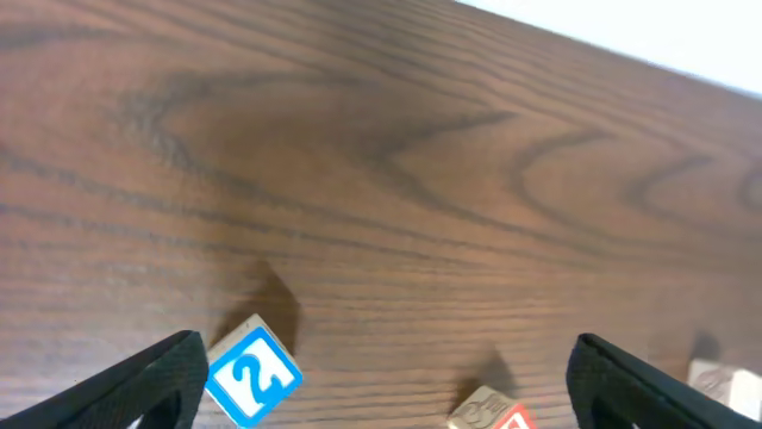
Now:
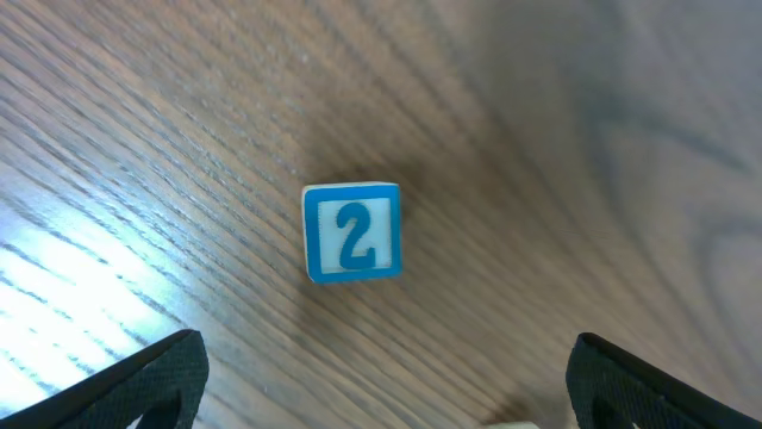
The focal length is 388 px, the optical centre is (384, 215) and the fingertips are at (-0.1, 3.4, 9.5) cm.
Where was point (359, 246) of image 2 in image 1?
[262, 381]
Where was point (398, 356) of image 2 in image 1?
[355, 416]
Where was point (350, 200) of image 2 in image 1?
[236, 357]
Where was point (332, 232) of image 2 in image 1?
[237, 387]
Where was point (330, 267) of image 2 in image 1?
[251, 410]
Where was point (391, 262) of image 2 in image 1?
[293, 376]
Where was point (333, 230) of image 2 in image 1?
[237, 385]
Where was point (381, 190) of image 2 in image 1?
[254, 335]
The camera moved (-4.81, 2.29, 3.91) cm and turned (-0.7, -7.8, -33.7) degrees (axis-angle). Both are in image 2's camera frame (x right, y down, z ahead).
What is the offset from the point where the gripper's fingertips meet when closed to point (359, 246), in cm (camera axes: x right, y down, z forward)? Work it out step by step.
In image 1: (262, 381)
Lens distortion: small
With the camera's turn undone = (262, 381) rotated by (0.7, 7.8, 33.7) degrees = (250, 292)
Parallax in x = 250 - 359 = -109 px
Pixels from centre = 250 - 384 = -134 px
Depth = (focal length * move right - pixels from centre * move ahead) / parallax = (388 * (-4.81) - (-134) * 3.91) / (-109) = (-1866.28 - (-523.94)) / (-109) = -1342.34 / (-109) = 12.3 cm
Right of the camera = (x - centre x) * depth / focal length = (359 - 384) * 12.3 / 388 = -0.8 cm
Down from the camera = (y - centre y) * depth / focal length = (246 - 215) * 12.3 / 388 = 1.0 cm
From the fingertips = (right, down, depth) - fingertips = (-0.8, 1.0, 12.3) - (-0.1, 3.4, 9.5) = (-0.7, -2.4, 2.8) cm
If I closed now, would that point be between the fingertips? no
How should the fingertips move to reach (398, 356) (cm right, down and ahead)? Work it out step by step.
In image 1: (355, 416)
Lens distortion: small
With the camera's turn undone = (355, 416) rotated by (0.7, 7.8, 33.7) degrees = (302, 373)
Parallax in x = 302 - 398 = -96 px
Pixels from centre = 302 - 384 = -82 px
Depth = (focal length * move right - pixels from centre * move ahead) / parallax = (388 * (-4.81) - (-82) * 3.91) / (-96) = (-1866.28 - (-320.62)) / (-96) = -1545.66 / (-96) = 16.1 cm
Right of the camera = (x - centre x) * depth / focal length = (398 - 384) * 16.1 / 388 = 0.6 cm
Down from the camera = (y - centre y) * depth / focal length = (356 - 215) * 16.1 / 388 = 5.9 cm
From the fingertips = (right, down, depth) - fingertips = (0.6, 5.9, 16.1) - (-0.1, 3.4, 9.5) = (0.7, 2.5, 6.6) cm
If I closed now, would that point be between the fingertips? no
